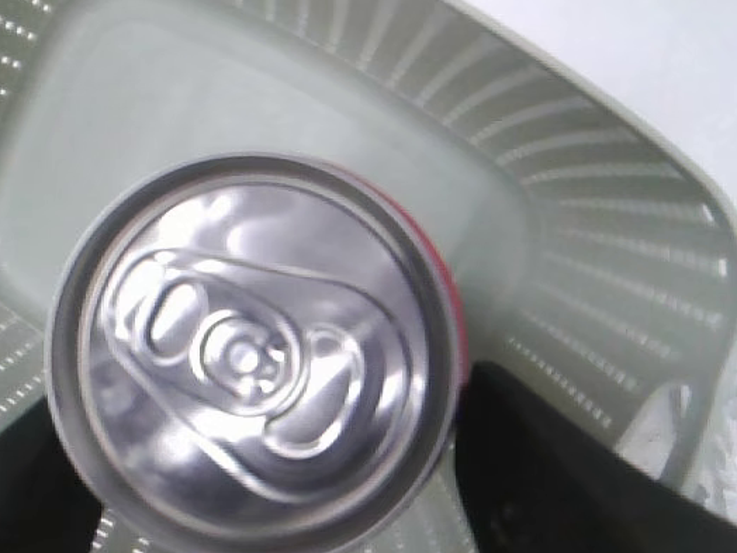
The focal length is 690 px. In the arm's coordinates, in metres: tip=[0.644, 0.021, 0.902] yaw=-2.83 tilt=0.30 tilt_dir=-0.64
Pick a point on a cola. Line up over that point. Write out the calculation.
Cola: at (253, 363)
Spot straight below the gripper: (284, 426)
Error right in the picture ~ -0.001 m
Error up in the picture ~ 0.019 m
Picture right, in the arm's axes = (cos(yaw), sin(yaw)) = (cos(-2.83), sin(-2.83)) = (-0.952, -0.307)
Picture up, in the arm's axes = (-sin(yaw), cos(yaw)) = (0.307, -0.952)
Move = error right * picture right + error up * picture up = -0.001 * (-0.952, -0.307) + 0.019 * (0.307, -0.952) = (0.007, -0.018) m
Goal = tip + move = (0.644, 0.021) + (0.007, -0.018) = (0.651, 0.003) m
Length of the move = sqrt(0.007**2 + (-0.018)**2) = 0.019 m
Already lined up (within 0.02 m)? 0.019 < 0.02, so yes
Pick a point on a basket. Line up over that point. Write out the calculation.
Basket: at (570, 251)
Spot straight below the gripper: (284, 426)
Error right in the picture ~ 0.068 m
Error up in the picture ~ 0.019 m
Picture right, in the arm's axes = (cos(yaw), sin(yaw)) = (cos(-2.83), sin(-2.83)) = (-0.952, -0.307)
Picture up, in the arm's axes = (-sin(yaw), cos(yaw)) = (0.307, -0.952)
Move = error right * picture right + error up * picture up = 0.068 * (-0.952, -0.307) + 0.019 * (0.307, -0.952) = (-0.059, -0.039) m
Goal = tip + move = (0.644, 0.021) + (-0.059, -0.039) = (0.585, -0.018) m
Length of the move = sqrt((-0.059)**2 + (-0.039)**2) = 0.071 m
Already lined up (within 0.02 m)? 0.071 >= 0.02, so no
